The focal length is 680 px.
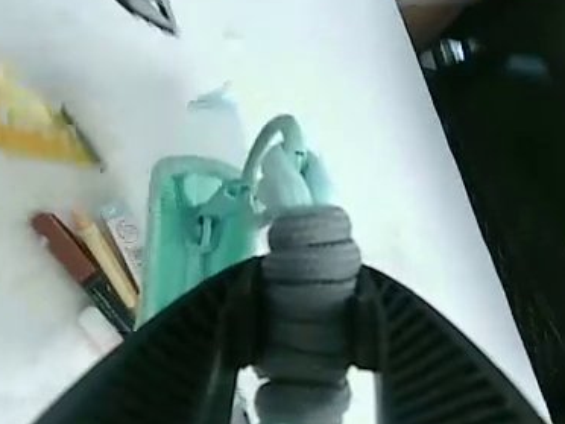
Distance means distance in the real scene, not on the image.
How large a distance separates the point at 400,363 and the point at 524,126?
647 millimetres

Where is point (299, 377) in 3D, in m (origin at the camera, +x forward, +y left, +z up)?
(0.131, -0.003, -0.031)

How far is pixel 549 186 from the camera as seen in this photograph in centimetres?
67.9

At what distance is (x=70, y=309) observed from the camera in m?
0.357

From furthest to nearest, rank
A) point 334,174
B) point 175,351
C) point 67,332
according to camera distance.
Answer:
point 334,174, point 67,332, point 175,351

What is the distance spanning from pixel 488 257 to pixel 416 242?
8.6 cm

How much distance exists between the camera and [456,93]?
777 millimetres

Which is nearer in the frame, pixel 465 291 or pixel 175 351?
pixel 175 351

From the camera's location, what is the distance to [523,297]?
72.3 centimetres

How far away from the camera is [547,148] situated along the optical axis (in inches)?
26.56

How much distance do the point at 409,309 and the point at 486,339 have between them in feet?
1.467

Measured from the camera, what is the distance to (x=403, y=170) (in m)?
0.541

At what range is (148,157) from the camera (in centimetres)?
40.7

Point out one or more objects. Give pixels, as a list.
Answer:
- pouch (190, 210)

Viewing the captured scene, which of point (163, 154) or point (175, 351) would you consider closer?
point (175, 351)

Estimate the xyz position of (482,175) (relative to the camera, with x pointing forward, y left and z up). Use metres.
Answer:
(0.746, -0.222, 0.040)

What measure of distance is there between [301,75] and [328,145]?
0.186 feet

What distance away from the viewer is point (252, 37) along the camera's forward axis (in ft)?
1.595
